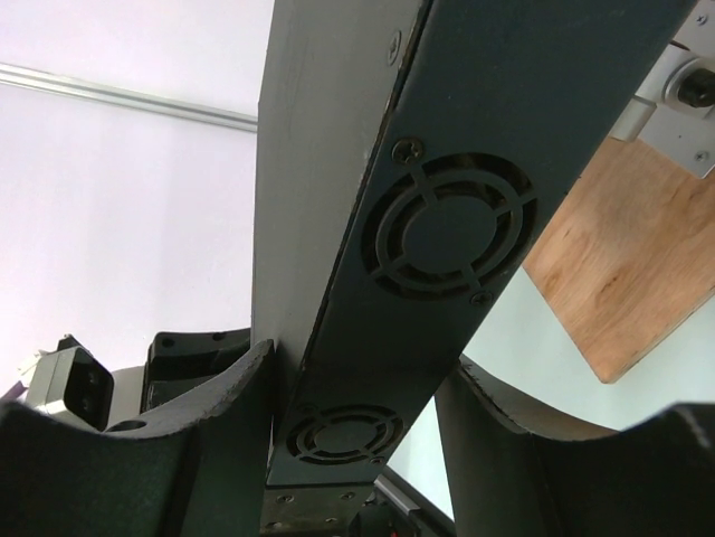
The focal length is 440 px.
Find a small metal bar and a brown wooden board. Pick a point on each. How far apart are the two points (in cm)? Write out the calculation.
Small metal bar: at (80, 90), depth ≈ 86.1 cm
Brown wooden board: at (621, 263), depth ≈ 37.1 cm
Offset across the image ≈ 86.0 cm
Depth offset = 86.1 − 37.1 = 49.0 cm
Total distance = √(offset across the image² + depth offset²) = √(86.0² + 49.0²) = 99.0 cm
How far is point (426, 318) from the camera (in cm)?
10.5
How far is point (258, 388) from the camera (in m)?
0.12
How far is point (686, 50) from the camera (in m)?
0.28
